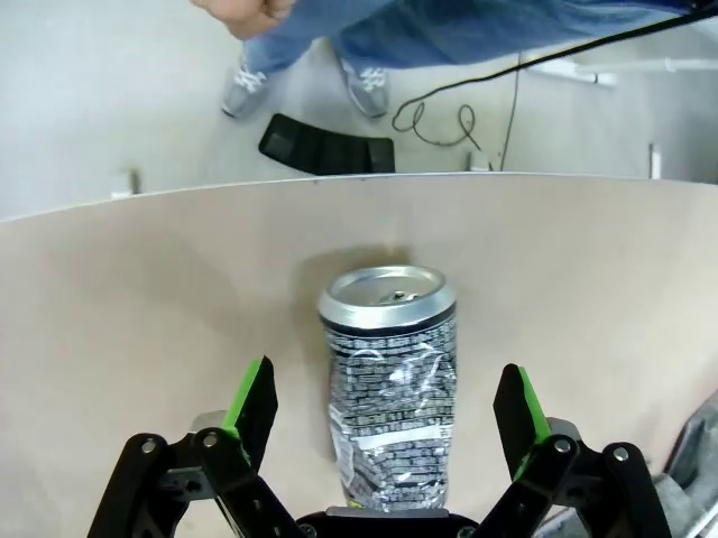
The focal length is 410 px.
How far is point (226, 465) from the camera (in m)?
0.09
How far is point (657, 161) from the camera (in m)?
1.35
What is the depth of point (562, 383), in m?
0.24
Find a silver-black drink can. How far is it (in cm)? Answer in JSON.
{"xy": [387, 316], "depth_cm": 13.1}
